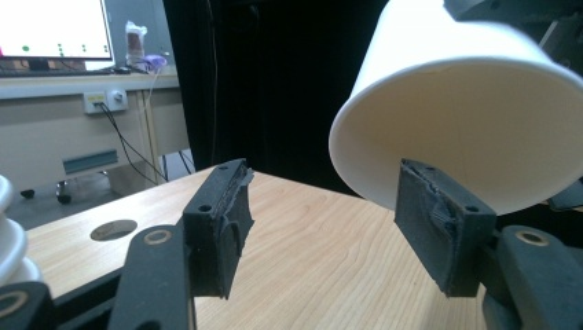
I need to know: is pixel (118, 186) nearer the camera than the lit monitor near (54, 28) is?
A. No
B. Yes
A
need distance pixel (22, 289) to the lit monitor near (54, 28)
A. 181.1 cm
B. 376.8 cm
C. 87.1 cm
A
From the camera, how far is pixel (22, 289)?
A. 3.1 cm
B. 6.6 cm
B
